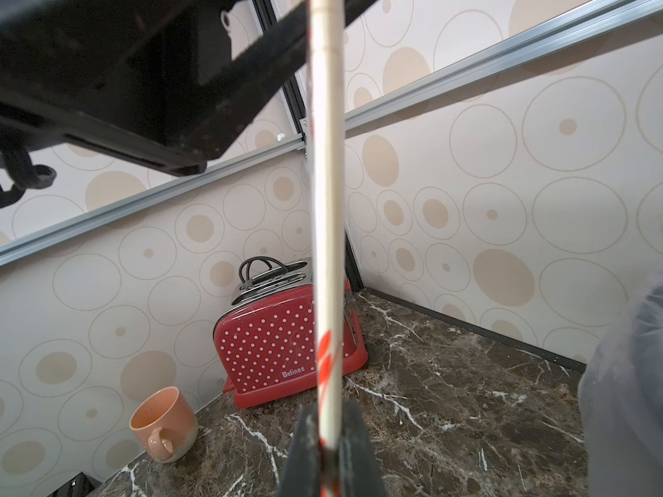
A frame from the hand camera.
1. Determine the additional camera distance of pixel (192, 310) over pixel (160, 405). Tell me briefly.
119 mm farther.
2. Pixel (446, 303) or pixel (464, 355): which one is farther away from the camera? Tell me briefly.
That would be pixel (446, 303).
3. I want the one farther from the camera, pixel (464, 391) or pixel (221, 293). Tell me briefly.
My answer is pixel (221, 293).
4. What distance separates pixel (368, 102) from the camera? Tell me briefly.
Roughly 556 mm from the viewpoint.
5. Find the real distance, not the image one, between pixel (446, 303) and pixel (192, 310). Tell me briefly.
Looks like 573 mm.
